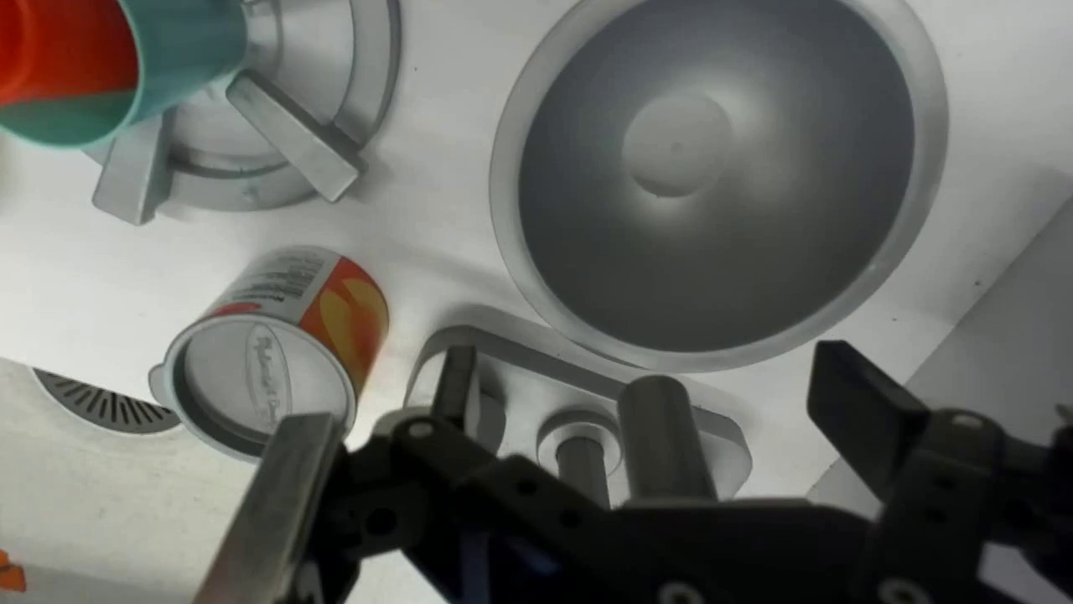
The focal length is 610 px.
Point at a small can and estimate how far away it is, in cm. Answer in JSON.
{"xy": [277, 345], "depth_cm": 21.5}
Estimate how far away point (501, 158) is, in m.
0.240
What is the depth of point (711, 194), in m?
0.259
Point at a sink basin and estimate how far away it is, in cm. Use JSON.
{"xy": [712, 251], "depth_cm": 26.6}
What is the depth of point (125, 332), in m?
0.295
